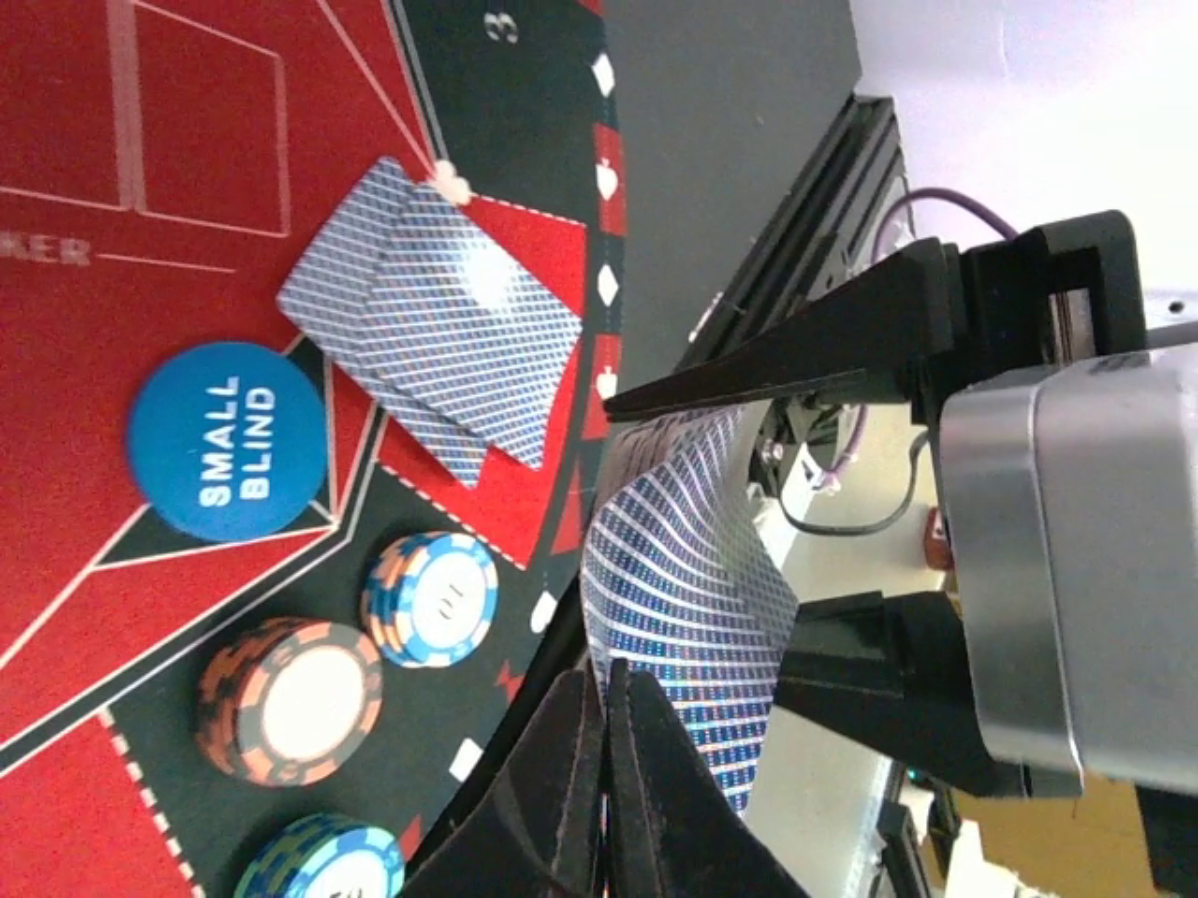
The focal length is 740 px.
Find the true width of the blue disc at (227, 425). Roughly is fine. My estimate is 5 centimetres.
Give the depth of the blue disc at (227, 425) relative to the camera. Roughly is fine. I'd estimate 17 centimetres.
